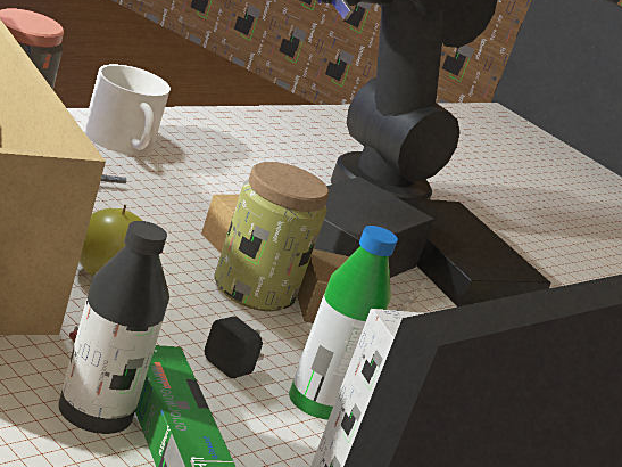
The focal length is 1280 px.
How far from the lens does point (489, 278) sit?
4.701 ft

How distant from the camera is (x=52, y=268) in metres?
1.085

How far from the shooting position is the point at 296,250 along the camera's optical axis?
124.9cm

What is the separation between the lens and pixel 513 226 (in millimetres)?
1712

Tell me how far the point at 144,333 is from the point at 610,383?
1.494 feet

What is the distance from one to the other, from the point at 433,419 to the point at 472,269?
0.940 meters

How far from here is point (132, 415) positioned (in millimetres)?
1029

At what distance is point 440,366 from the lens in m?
0.492

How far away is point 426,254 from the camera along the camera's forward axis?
1478mm

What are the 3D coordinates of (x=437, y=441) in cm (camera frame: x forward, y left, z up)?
(52.3, -5.2, -8.5)

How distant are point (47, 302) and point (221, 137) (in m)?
0.605

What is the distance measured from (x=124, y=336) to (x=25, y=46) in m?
0.493

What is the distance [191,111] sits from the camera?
1.717 m

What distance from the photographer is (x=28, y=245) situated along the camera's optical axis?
106.3 centimetres

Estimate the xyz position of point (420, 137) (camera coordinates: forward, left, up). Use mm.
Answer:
(1557, -133, 117)

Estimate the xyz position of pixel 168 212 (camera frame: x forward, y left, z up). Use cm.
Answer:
(141.4, 15.6, 2.3)
